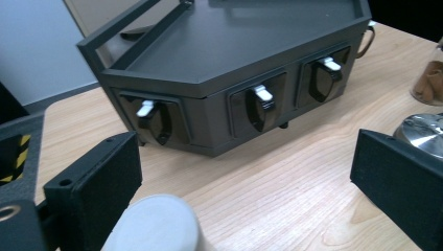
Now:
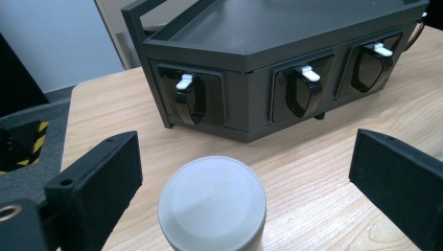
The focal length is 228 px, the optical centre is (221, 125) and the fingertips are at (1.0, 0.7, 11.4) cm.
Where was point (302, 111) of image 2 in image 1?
[262, 125]
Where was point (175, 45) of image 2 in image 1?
[132, 75]
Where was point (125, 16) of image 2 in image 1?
[82, 51]
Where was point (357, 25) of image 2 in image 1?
[306, 44]
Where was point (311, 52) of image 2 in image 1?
[263, 73]
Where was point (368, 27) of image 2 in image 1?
[316, 44]
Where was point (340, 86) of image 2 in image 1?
[297, 98]
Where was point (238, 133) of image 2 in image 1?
[204, 149]
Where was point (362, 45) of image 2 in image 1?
[312, 61]
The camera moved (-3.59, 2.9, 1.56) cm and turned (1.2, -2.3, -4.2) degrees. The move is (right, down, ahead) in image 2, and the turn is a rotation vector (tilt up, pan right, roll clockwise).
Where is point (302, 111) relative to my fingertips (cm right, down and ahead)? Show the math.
Match in image 1: (262, 125)
Lens distortion: small
With the camera's turn undone = (262, 125) rotated by (-1.2, 2.3, 4.2) degrees = (271, 133)
Disparity in x = 271 - 302 = -31 px
Pixels from centre = 271 - 221 = 50 px
Depth = (focal length * move right - pixels from centre * move ahead) / disparity = (228 * (-3.59) - 50 * 1.56) / (-31) = (-818.52 - 78) / (-31) = -896.52 / (-31) = 28.9 cm
Right of the camera = (x - centre x) * depth / focal length = (302 - 221) * 28.9 / 228 = 10.3 cm
Down from the camera = (y - centre y) * depth / focal length = (111 - 125) * 28.9 / 228 = -1.8 cm
Offset = (right, down, depth) - fingertips = (10.3, -1.8, 28.9) - (1.0, 0.7, 11.4) = (9.3, -2.5, 17.5) cm
Would closing now pinch that exact spot? no
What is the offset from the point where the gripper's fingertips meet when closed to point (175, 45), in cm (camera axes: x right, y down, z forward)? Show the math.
Match in image 1: (132, 75)
Lens distortion: small
With the camera's turn undone = (132, 75) rotated by (-1.2, 2.3, 4.2) degrees = (146, 75)
Disparity in y = 75 - 45 = 30 px
Pixels from centre = 75 - 125 = -50 px
Depth = (focal length * move down - pixels from centre * move ahead) / disparity = (228 * 2.9 - (-50) * 1.56) / 30 = (661.2 - (-78)) / 30 = 739.2 / 30 = 24.6 cm
Right of the camera ~ -5.1 cm
Down from the camera ~ -8.7 cm
Offset = (right, down, depth) - fingertips = (-5.1, -8.7, 24.6) - (1.0, 0.7, 11.4) = (-6.1, -9.4, 13.2) cm
Would closing now pinch that exact spot? no
